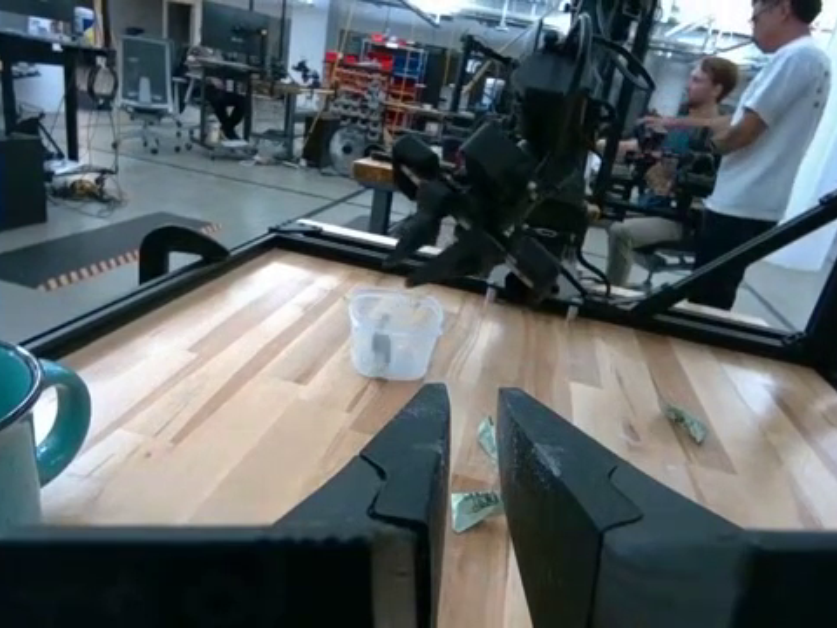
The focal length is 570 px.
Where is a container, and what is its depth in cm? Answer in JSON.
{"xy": [401, 358], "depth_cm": 49.5}
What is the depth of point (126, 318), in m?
0.52
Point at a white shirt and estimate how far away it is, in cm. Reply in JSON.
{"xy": [785, 95], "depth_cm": 190.7}
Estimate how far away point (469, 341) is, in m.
0.61
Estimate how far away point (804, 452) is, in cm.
50.2
